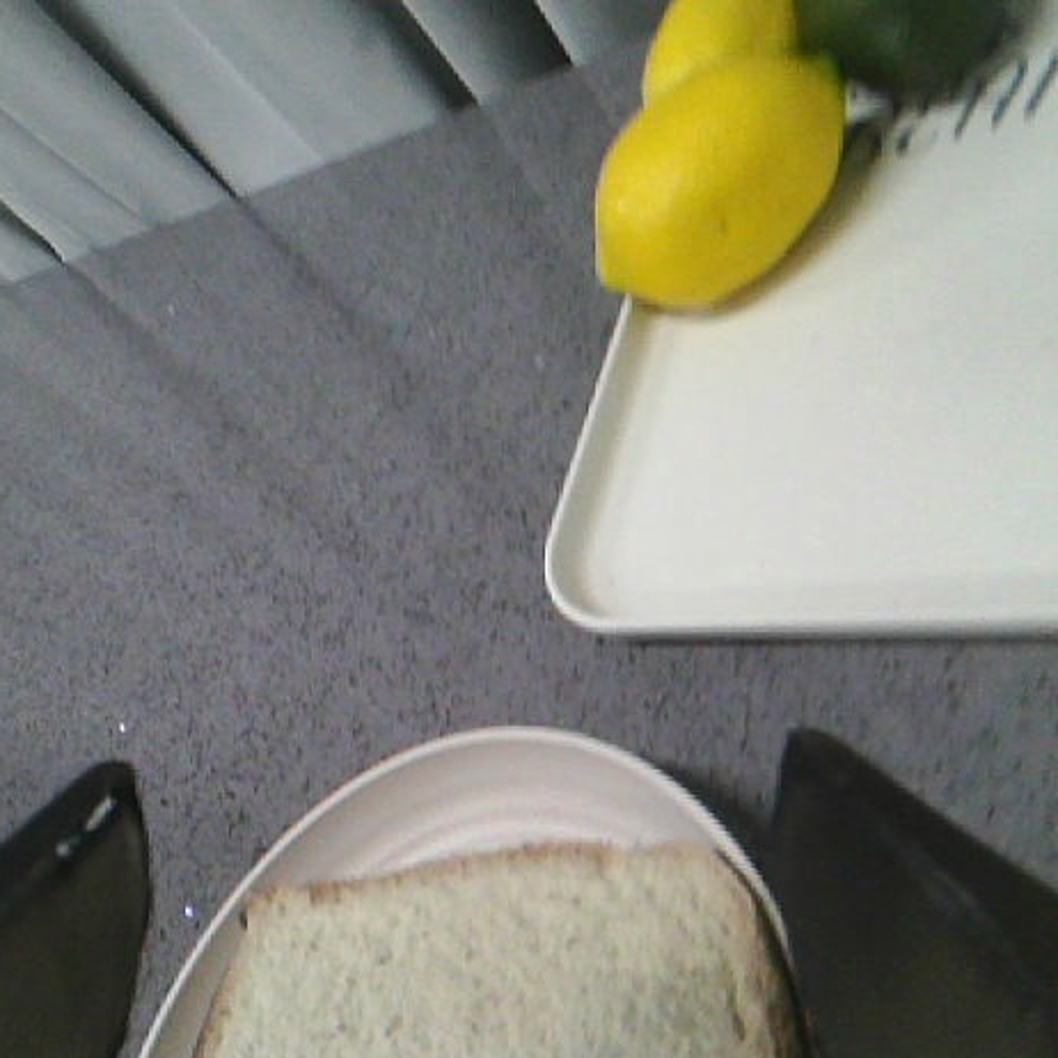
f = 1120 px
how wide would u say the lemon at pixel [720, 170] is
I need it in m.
0.075 metres.
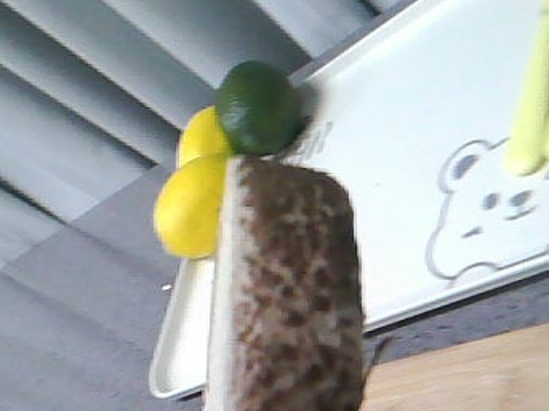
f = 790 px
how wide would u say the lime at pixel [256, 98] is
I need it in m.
0.063 metres.
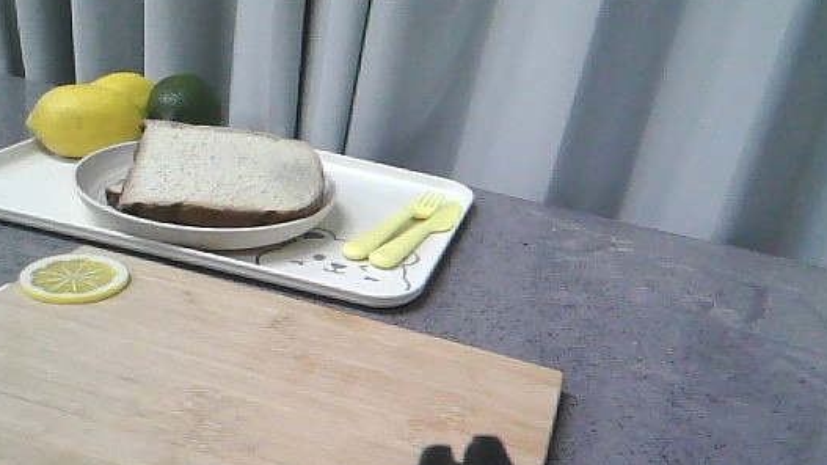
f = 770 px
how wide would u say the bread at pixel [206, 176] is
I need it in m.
0.134 metres.
